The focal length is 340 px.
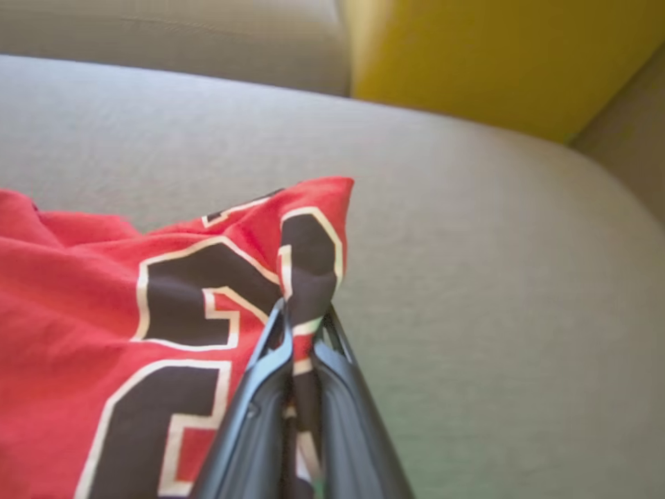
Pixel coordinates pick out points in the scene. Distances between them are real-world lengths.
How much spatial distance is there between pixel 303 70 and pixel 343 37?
97mm

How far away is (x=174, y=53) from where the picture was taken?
0.427m

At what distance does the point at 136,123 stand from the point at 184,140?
0.136ft

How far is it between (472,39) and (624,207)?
24.1 cm

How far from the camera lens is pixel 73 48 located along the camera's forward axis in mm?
394

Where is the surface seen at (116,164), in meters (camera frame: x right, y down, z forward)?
(-0.138, -0.055, 0.210)

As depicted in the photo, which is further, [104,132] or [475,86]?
[475,86]

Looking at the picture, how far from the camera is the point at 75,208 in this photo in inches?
7.07

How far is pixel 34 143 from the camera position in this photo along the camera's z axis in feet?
0.680

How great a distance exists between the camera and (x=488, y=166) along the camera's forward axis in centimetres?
32.2

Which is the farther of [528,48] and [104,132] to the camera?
[528,48]

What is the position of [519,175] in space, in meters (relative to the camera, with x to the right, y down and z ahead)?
(0.166, -0.065, 0.326)

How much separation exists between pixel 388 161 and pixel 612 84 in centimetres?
35.1

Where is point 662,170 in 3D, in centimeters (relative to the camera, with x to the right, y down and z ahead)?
(39.5, -9.5, 44.0)

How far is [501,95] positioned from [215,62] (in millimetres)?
362

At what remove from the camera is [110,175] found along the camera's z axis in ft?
0.661

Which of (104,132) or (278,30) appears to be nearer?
(104,132)

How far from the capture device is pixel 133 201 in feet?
0.628

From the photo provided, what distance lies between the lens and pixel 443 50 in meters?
0.433

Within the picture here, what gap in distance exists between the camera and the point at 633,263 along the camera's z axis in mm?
282

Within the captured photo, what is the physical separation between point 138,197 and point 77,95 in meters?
0.136
